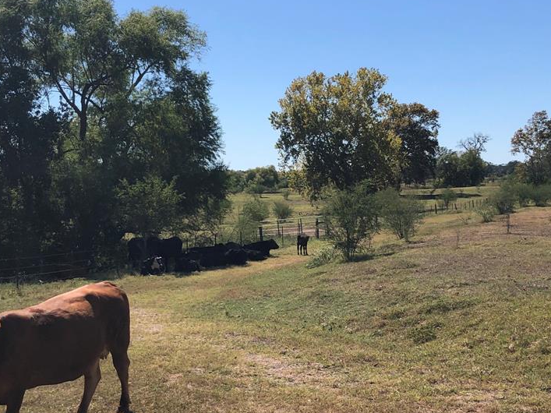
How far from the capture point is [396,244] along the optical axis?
77.8 ft

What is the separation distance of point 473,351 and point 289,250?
23.1 meters

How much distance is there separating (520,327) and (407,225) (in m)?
16.9

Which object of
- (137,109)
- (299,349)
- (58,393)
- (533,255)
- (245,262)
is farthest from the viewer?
(137,109)

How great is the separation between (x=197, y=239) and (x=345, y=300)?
2071 cm

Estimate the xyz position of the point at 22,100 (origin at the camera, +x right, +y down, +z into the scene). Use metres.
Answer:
(-12.53, -5.25, 27.82)

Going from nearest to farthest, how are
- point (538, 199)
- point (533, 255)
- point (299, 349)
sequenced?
1. point (299, 349)
2. point (533, 255)
3. point (538, 199)

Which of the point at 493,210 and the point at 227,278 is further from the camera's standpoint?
the point at 493,210

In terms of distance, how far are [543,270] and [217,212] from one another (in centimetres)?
2327

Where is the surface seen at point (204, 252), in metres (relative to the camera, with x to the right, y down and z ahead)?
(-3.44, 2.29, 26.34)

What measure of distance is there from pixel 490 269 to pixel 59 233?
22.3 metres

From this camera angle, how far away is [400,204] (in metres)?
25.4

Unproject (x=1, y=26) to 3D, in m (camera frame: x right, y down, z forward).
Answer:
(-13.28, -8.73, 27.55)

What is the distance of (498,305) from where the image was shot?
362 inches

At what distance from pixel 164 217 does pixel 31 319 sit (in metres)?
21.1

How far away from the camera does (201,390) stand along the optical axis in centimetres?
679

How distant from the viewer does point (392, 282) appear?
42.2ft

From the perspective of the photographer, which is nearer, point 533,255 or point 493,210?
point 533,255

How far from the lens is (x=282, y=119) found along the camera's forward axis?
46648mm

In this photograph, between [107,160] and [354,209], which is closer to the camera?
[354,209]

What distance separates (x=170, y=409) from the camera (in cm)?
619

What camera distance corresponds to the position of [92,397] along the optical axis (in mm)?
6459

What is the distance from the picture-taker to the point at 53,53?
29204mm
